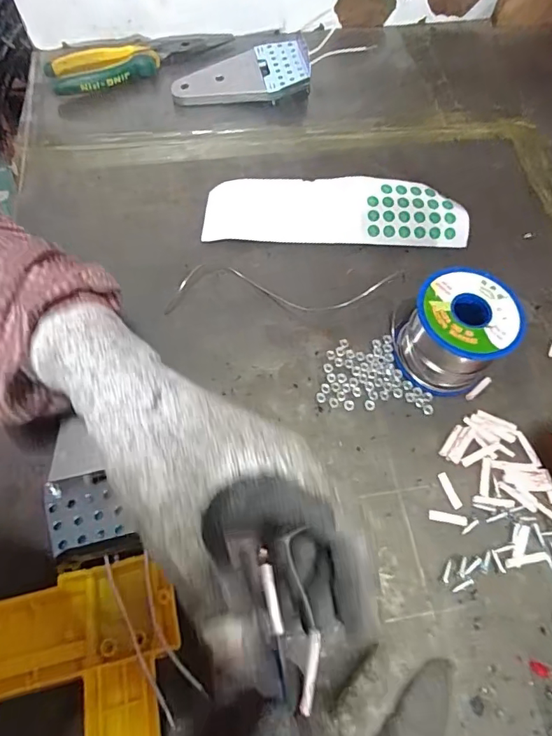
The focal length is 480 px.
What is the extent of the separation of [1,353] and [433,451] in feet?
0.864

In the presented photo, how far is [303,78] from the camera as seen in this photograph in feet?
1.482

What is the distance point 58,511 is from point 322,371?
18.9cm

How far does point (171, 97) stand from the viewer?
457mm

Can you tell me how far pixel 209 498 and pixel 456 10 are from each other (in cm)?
63.0

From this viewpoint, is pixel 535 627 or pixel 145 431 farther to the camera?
pixel 535 627

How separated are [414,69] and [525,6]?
0.146 m

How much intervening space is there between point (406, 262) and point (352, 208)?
0.064 m

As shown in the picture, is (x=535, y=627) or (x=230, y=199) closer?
(x=535, y=627)

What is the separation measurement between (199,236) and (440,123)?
0.279 meters

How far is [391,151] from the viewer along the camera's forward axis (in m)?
0.450

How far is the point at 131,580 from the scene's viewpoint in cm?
28.7

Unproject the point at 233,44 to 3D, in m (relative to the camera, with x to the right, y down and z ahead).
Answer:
(-0.049, -0.371, 0.508)

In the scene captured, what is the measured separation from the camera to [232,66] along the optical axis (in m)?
0.468

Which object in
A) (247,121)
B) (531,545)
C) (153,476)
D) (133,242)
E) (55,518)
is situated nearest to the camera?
(153,476)

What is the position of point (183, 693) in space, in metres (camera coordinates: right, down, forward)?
(-0.051, 0.171, 0.275)

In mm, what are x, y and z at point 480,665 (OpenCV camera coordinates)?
(110, 159, 285)

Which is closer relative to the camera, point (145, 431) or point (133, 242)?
point (145, 431)

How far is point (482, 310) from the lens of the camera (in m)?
0.308

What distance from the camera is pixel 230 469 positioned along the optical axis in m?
0.194

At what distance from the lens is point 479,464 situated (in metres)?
0.324

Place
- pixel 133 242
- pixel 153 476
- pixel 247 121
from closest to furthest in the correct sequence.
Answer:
pixel 153 476
pixel 133 242
pixel 247 121

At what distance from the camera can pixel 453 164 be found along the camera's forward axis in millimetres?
446
